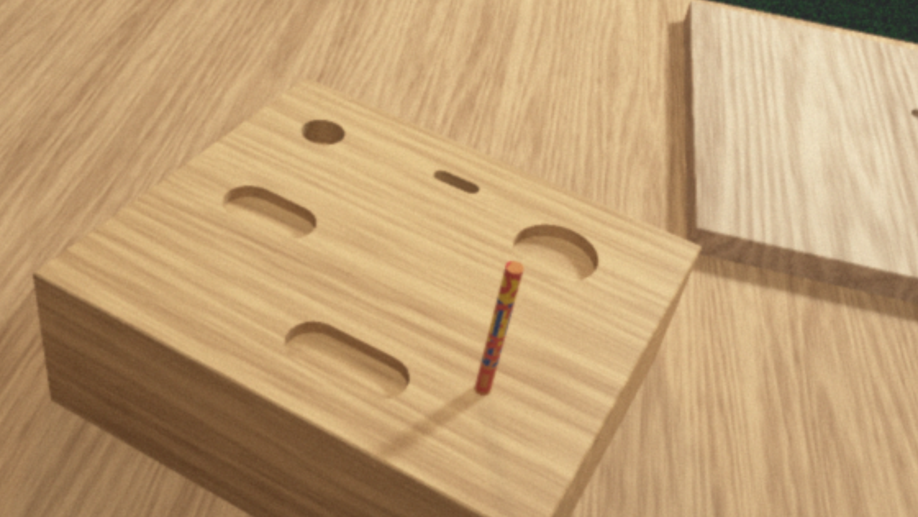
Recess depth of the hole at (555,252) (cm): 0.5 centimetres
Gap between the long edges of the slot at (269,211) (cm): 1.6 centimetres
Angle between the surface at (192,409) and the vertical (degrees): 0 degrees
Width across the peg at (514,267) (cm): 0.4 centimetres
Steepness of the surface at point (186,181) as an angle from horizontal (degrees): 0 degrees
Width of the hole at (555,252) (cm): 2.5 centimetres
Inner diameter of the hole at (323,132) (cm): 1.4 centimetres
